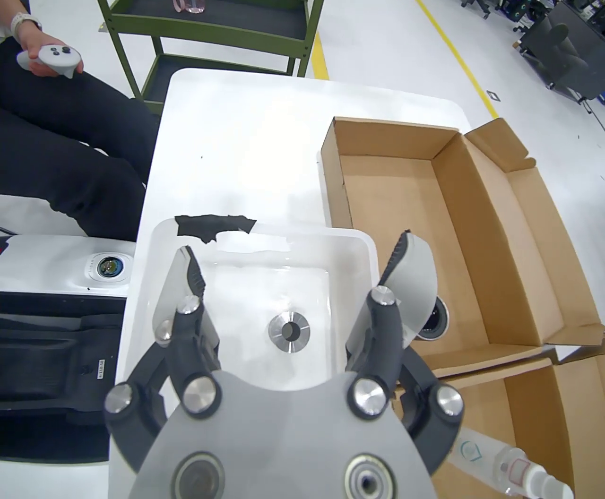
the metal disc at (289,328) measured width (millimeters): 39
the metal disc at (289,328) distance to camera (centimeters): 21.8
